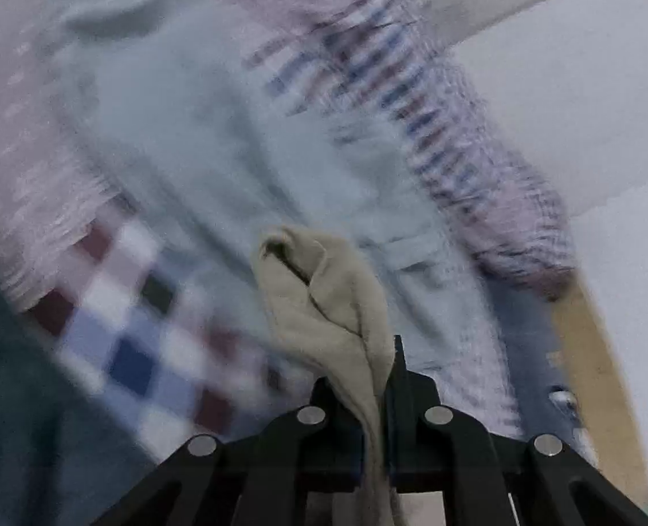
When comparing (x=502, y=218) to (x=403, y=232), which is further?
(x=502, y=218)

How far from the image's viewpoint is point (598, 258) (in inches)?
50.15

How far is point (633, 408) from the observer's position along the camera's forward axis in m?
0.84

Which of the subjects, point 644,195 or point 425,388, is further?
point 644,195

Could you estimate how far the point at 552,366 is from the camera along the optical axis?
3.093 ft

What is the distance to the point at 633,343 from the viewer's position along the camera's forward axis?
97.2 cm

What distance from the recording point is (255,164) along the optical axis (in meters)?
0.26

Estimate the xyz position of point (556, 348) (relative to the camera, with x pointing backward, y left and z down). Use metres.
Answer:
(-1.037, -0.819, 0.316)

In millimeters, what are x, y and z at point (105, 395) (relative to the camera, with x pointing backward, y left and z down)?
(-127, 99, 58)

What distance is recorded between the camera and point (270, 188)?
0.26m

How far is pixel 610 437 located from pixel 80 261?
4.703ft

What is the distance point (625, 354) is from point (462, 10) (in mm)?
1439

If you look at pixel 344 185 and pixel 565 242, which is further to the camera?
pixel 565 242

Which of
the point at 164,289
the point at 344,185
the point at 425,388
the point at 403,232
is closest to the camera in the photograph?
the point at 425,388

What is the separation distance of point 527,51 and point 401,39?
726 millimetres

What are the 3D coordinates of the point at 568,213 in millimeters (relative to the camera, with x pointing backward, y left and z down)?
(-1459, -1228, -252)

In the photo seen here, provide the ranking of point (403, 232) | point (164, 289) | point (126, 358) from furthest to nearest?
point (403, 232)
point (164, 289)
point (126, 358)

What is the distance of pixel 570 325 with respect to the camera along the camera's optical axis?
1169 mm

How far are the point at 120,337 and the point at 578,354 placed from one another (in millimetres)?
1467

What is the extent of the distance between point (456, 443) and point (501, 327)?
1169 millimetres

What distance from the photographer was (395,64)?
633 mm

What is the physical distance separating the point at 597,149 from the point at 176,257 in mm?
1707

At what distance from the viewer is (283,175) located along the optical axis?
271 millimetres
